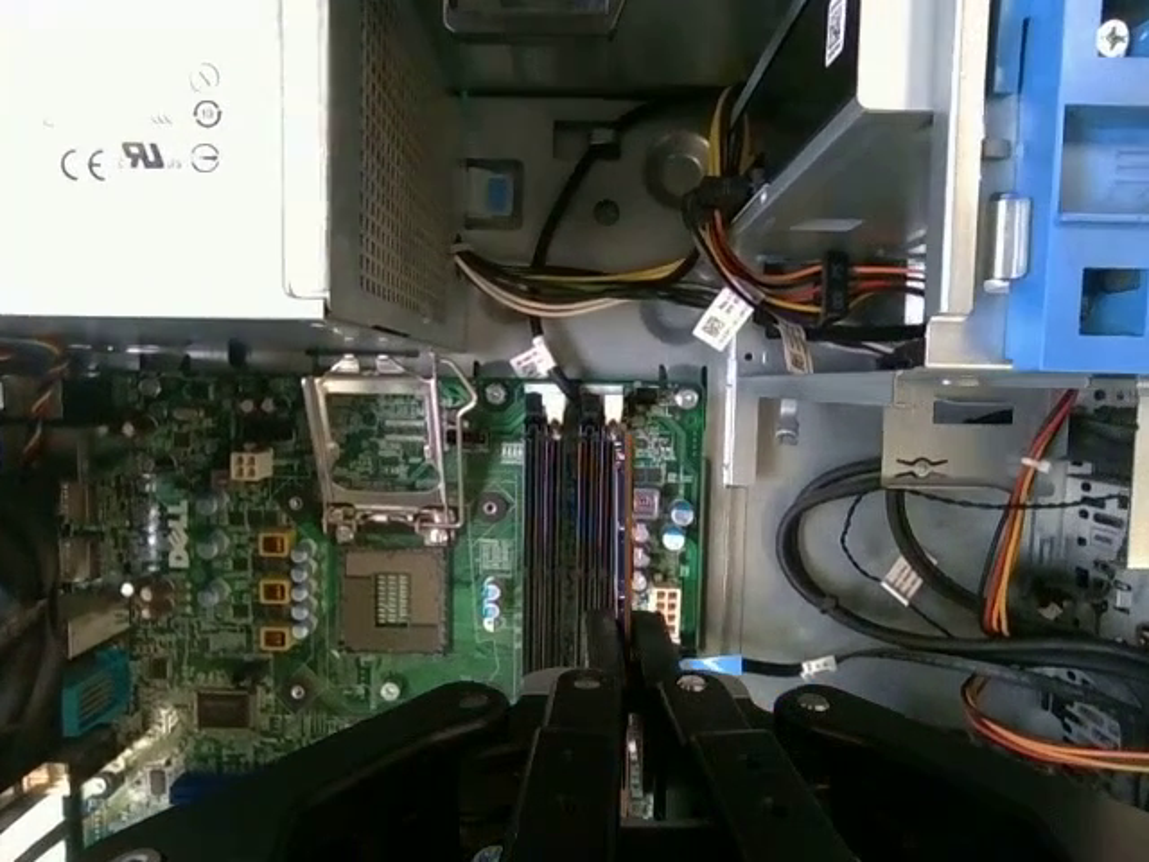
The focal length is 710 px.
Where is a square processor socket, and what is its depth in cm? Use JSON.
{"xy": [392, 606], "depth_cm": 27.5}
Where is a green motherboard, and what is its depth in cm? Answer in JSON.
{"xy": [277, 633], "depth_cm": 26.9}
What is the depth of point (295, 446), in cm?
27.0
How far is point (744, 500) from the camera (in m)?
0.29
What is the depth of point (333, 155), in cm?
12.5
